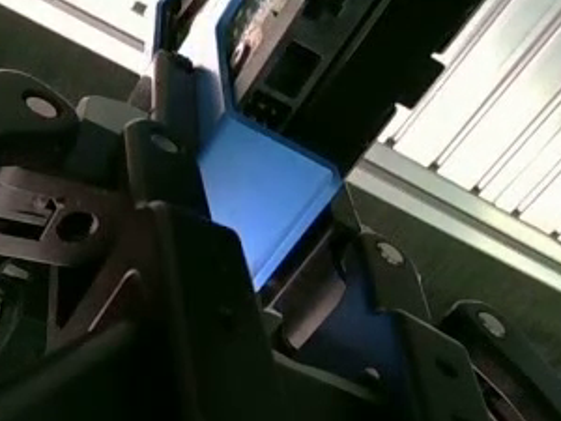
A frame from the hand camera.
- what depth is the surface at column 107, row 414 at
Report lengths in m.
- About 0.072m.
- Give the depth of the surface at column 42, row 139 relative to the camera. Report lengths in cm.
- About 10.1cm.
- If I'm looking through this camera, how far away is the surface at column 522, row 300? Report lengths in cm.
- About 171.7cm.
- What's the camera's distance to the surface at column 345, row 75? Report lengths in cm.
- About 12.7cm.
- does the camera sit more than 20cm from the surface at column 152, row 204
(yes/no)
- No.
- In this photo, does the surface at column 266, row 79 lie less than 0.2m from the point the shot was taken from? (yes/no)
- Yes.
